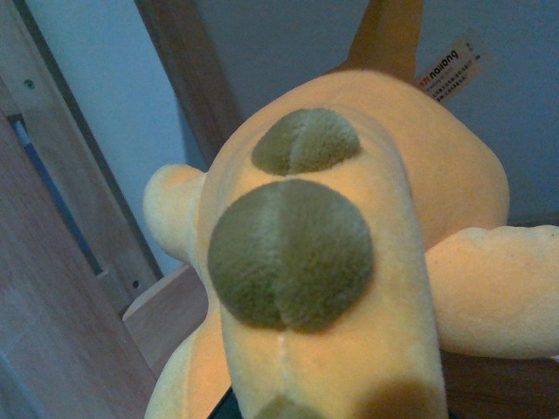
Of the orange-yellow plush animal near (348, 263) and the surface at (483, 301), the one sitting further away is the surface at (483, 301).
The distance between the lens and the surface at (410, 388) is 6 cm.
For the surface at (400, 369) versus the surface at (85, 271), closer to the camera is the surface at (400, 369).
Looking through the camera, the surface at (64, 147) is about 50 cm away.
